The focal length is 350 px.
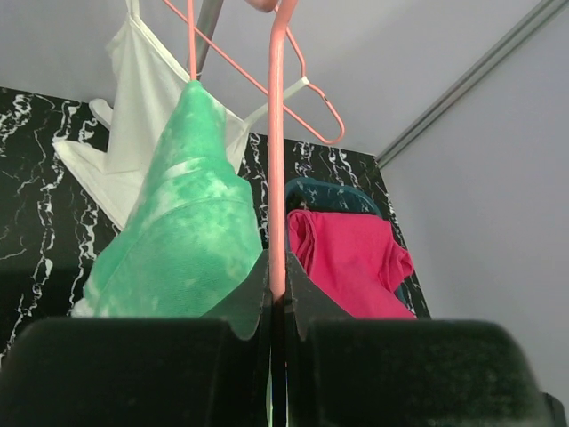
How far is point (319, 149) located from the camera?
915 millimetres

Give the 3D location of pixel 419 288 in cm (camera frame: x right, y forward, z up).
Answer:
(32.2, 83.3, -17.4)

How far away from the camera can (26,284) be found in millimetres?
488

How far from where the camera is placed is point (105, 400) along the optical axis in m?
0.029

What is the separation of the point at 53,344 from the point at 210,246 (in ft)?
0.443

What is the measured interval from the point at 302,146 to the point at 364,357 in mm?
882

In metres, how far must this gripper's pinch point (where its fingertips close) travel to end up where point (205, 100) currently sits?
0.123

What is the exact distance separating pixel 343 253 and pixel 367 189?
32.7 centimetres

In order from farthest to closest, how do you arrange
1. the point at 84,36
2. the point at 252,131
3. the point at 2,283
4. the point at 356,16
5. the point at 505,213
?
the point at 252,131, the point at 505,213, the point at 356,16, the point at 84,36, the point at 2,283

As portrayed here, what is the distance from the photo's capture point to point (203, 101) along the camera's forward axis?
21.4 centimetres

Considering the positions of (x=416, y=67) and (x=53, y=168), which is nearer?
(x=53, y=168)

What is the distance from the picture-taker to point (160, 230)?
0.172 metres

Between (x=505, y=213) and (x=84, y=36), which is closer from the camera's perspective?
(x=84, y=36)

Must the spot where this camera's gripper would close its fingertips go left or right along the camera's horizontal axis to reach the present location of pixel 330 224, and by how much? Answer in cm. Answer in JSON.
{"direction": "right", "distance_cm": 8.7}

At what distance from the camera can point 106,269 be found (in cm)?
18.3

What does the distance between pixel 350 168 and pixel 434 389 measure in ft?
3.043

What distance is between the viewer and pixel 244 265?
166mm

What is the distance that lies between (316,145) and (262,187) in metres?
0.236

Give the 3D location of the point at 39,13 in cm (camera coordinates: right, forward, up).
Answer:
(-37.1, 51.7, 30.5)

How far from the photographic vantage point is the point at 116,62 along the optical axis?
0.493 metres

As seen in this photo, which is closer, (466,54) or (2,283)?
(2,283)

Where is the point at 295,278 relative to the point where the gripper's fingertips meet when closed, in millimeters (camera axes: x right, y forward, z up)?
(5, -42, 0)

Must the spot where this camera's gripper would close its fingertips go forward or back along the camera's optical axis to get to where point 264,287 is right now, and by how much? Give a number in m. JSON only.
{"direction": "back", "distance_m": 0.048}

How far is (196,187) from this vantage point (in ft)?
0.602

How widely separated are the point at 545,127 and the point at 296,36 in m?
0.498

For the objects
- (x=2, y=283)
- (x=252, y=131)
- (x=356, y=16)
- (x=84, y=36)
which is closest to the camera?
(x=2, y=283)

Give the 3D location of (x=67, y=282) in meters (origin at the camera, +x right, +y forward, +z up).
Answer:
(-0.326, 0.512, -0.098)
